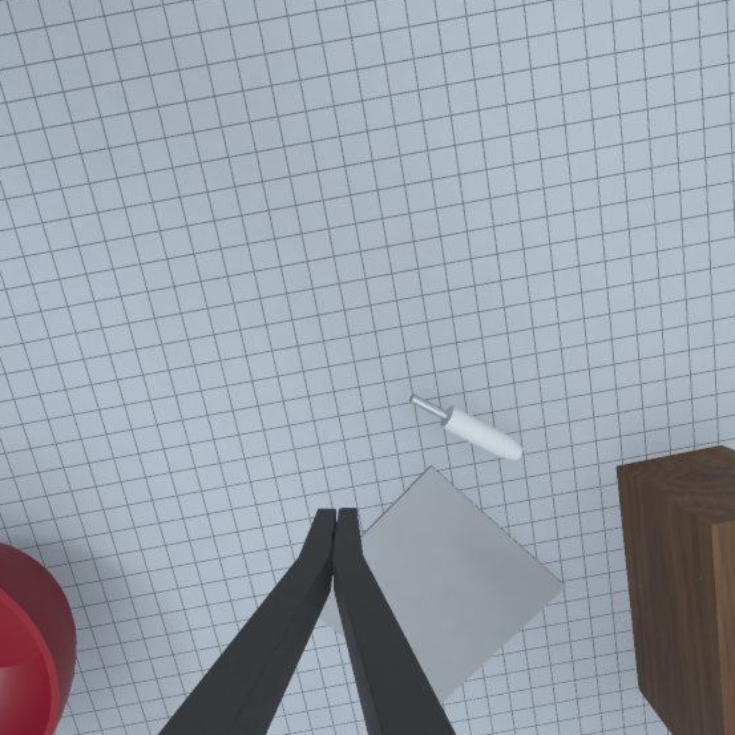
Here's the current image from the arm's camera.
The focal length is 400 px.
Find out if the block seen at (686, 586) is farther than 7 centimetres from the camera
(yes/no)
yes
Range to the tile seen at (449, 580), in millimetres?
The camera is 188 millimetres from the tile seen at (449, 580).
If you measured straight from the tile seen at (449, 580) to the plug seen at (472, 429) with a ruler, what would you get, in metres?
Somewhere around 0.078 metres.
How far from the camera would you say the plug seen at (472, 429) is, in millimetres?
It's 168 millimetres away.
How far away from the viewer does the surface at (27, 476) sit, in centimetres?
Around 17.7 centimetres.
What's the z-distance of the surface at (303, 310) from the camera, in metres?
The depth is 0.169 metres.
